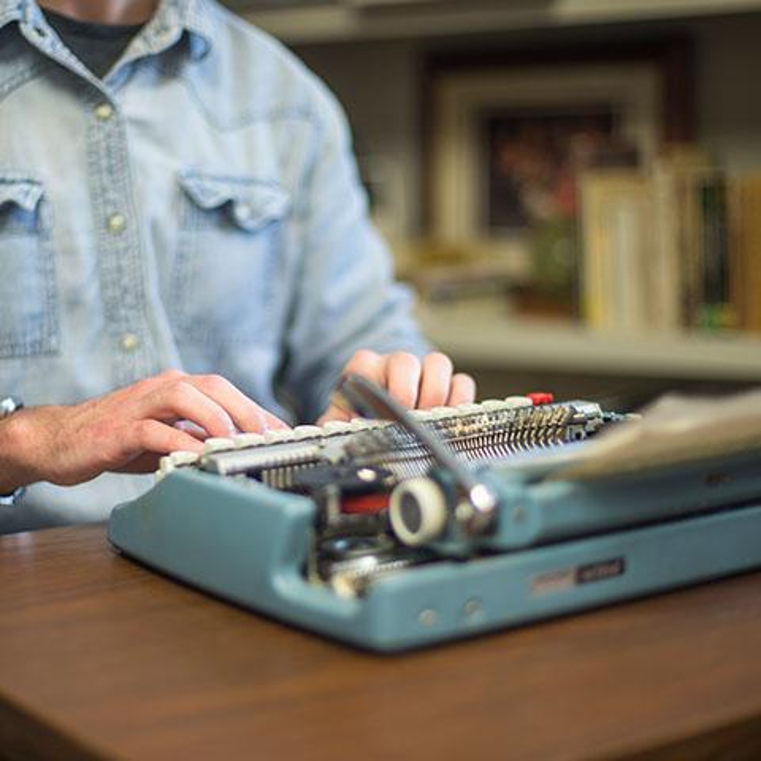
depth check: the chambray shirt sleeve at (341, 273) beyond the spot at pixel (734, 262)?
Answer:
No.
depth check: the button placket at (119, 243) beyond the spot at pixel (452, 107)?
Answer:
No.
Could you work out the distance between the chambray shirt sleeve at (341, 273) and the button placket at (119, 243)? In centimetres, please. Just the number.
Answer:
22.4
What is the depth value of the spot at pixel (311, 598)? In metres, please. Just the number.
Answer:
1.308
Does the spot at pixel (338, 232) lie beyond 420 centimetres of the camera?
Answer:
No.
